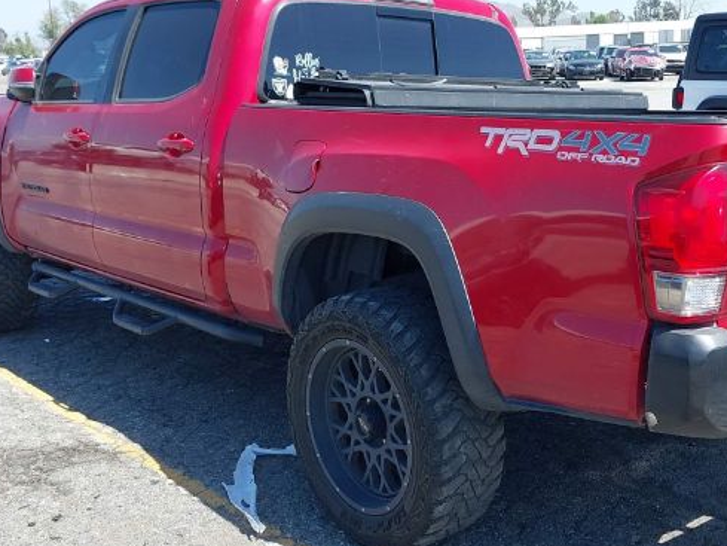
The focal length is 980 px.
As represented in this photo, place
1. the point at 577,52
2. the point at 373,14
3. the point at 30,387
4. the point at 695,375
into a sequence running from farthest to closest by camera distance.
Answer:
1. the point at 577,52
2. the point at 30,387
3. the point at 373,14
4. the point at 695,375

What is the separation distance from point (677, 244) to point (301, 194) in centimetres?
157

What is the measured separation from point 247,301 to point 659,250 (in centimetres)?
202

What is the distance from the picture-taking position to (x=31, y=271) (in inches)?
251

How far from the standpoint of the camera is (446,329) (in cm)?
305

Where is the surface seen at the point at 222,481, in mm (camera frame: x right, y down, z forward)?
(-582, 866, 4146)

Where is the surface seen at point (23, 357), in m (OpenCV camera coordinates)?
(-2.00, 0.51, 6.06)

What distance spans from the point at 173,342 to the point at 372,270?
9.24ft

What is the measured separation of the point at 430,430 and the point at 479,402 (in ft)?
0.64

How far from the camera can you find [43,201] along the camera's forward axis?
557cm

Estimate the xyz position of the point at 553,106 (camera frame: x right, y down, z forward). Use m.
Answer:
(0.80, -0.70, 4.07)

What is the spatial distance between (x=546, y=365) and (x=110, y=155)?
2.78 meters

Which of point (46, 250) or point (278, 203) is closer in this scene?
point (278, 203)

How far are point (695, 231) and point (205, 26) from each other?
2.63 m

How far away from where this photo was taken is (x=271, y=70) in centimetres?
420

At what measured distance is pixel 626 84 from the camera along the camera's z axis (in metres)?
34.3

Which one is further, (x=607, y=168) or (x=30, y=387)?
(x=30, y=387)

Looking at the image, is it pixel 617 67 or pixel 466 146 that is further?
pixel 617 67

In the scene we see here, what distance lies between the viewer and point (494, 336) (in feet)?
9.64

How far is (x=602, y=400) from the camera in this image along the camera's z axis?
2.68 m

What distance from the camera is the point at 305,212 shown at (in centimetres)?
353

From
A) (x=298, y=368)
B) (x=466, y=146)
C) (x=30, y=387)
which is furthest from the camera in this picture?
(x=30, y=387)

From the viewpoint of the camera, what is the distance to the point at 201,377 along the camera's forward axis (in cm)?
551
